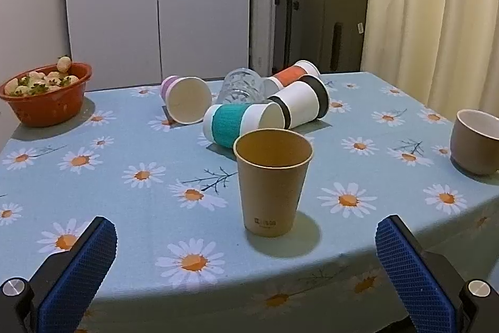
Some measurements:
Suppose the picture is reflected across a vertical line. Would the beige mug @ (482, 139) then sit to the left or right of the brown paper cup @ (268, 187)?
left

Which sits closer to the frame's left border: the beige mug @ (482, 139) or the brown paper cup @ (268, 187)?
the brown paper cup

